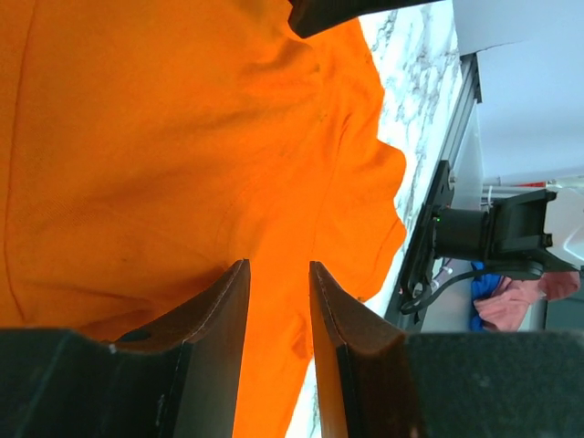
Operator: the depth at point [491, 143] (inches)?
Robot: 26.6 in
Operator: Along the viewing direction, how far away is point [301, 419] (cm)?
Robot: 25.3 cm
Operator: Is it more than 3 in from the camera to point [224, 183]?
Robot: Yes
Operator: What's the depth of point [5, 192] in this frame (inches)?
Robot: 3.8 in
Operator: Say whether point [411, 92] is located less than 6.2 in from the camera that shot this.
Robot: No
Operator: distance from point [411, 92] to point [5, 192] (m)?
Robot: 0.362 m
